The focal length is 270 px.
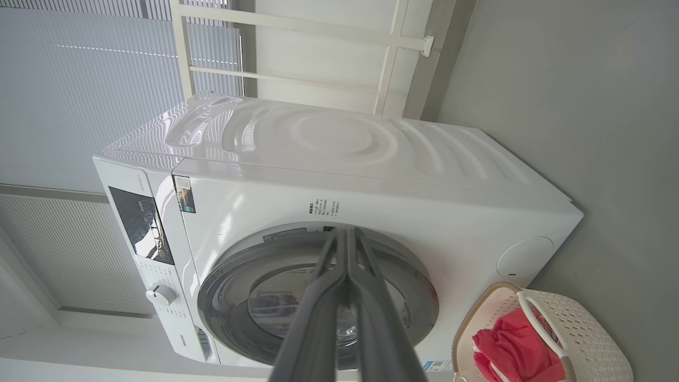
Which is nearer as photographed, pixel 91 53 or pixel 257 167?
pixel 257 167

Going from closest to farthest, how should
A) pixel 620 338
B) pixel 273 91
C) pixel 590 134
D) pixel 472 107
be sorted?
pixel 620 338
pixel 590 134
pixel 472 107
pixel 273 91

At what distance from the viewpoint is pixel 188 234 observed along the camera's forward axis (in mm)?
464

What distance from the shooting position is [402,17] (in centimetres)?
117.6

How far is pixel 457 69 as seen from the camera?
3.706 ft

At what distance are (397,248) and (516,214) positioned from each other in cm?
20.6

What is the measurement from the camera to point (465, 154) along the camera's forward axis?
0.636 m

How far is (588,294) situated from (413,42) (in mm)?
1147

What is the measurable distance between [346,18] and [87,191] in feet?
5.719

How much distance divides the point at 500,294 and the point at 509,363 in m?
0.122

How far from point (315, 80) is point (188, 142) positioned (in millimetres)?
933

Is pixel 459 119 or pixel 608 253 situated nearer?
pixel 608 253

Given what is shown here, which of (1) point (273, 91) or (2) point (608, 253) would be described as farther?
(1) point (273, 91)

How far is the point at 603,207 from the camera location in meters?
0.467

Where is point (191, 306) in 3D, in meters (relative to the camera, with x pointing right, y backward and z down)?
(-0.328, -0.564, 0.254)

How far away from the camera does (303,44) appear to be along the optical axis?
1245 millimetres

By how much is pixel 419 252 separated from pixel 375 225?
0.103m

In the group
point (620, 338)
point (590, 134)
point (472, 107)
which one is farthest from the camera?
point (472, 107)

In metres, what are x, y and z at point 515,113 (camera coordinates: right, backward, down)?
(0.482, -0.749, -0.212)

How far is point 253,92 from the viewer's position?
1.305 meters

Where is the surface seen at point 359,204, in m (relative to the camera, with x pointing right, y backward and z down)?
(0.030, -0.428, 0.021)

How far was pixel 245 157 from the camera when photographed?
486 millimetres

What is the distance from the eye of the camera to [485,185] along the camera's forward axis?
0.509 m
